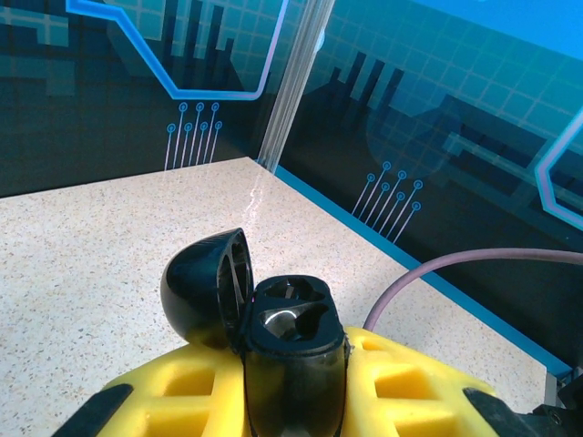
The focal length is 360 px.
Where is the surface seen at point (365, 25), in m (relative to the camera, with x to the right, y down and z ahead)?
(0.142, -0.369, 0.673)

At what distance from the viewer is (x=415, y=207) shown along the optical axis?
69.9cm

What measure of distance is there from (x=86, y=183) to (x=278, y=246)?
0.326 m

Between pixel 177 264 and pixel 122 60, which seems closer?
pixel 177 264

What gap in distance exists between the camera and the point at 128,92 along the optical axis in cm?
53.8

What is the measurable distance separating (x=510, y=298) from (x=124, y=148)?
2.356 ft

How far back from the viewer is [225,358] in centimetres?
7.0

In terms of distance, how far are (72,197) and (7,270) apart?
6.38 inches

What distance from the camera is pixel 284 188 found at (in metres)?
0.776

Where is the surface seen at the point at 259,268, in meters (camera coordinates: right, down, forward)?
(-0.048, 0.075, 0.534)

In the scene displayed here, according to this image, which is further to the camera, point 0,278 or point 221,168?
point 221,168

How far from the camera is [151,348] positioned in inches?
14.71

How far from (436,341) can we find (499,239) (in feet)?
0.747

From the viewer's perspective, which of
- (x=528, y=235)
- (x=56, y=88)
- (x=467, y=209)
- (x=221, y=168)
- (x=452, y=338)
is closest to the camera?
(x=56, y=88)

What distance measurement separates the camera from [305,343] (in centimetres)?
6.5

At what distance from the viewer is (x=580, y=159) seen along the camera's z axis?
0.525 metres

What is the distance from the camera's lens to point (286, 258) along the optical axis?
1.887 feet
